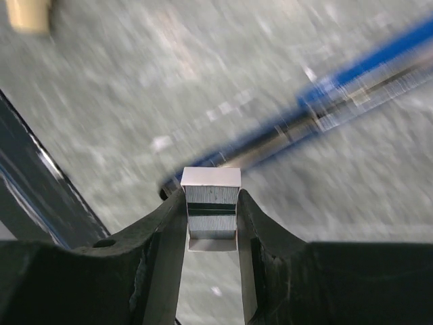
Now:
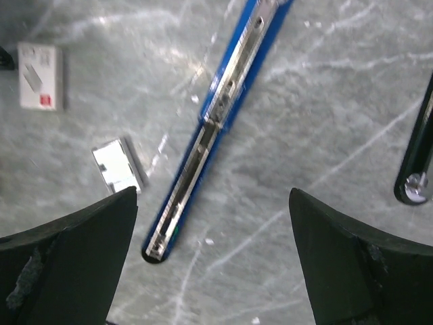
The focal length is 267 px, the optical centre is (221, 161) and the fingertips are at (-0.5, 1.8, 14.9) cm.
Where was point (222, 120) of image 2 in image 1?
[323, 119]
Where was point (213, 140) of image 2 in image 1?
[301, 134]
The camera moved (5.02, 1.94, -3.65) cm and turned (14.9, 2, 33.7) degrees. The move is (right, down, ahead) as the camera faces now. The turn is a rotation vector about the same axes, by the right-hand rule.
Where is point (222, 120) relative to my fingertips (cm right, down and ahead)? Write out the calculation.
In image 1: (323, 119)
Lens distortion: small
With the camera's turn undone = (323, 119) rotated by (-14.9, -2, -33.7) degrees = (291, 140)
Disparity in x = 291 − 222 = 69 px
Pixels from centre = 291 − 221 = 70 px
Depth = (focal length × move right − pixels from centre × move ahead) ÷ disparity = (267 × 5.02 − 70 × (-3.65)) ÷ 69 = (1340.34 − (-255.5)) ÷ 69 = 1595.84 ÷ 69 = 23.1 cm
Right of the camera = (x − centre x) × depth ÷ focal length = (222 − 221) × 23.1 ÷ 267 = 0.1 cm
Down from the camera = (y − centre y) × depth ÷ focal length = (120 − 161) × 23.1 ÷ 267 = -3.5 cm
From the fingertips = (right, down, depth) − fingertips = (0.1, -3.5, 23.1) − (-0.5, 1.8, 14.9) = (0.6, -5.3, 8.2) cm
Between the fingers? no
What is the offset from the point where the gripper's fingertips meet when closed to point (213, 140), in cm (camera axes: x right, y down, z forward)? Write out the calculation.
In image 1: (301, 134)
Lens distortion: small
With the camera's turn undone = (301, 134) rotated by (-14.9, -2, -33.7) degrees = (282, 163)
Disparity in x = 282 − 213 = 69 px
Pixels from centre = 282 − 221 = 61 px
Depth = (focal length × move right − pixels from centre × move ahead) ÷ disparity = (267 × 5.02 − 61 × (-3.65)) ÷ 69 = (1340.34 − (-222.65)) ÷ 69 = 1562.99 ÷ 69 = 22.7 cm
Right of the camera = (x − centre x) × depth ÷ focal length = (213 − 221) × 22.7 ÷ 267 = -0.7 cm
Down from the camera = (y − centre y) × depth ÷ focal length = (140 − 161) × 22.7 ÷ 267 = -1.8 cm
From the fingertips = (right, down, depth) − fingertips = (-0.7, -1.8, 22.7) − (-0.5, 1.8, 14.9) = (-0.2, -3.6, 7.8) cm
Between the fingers? no
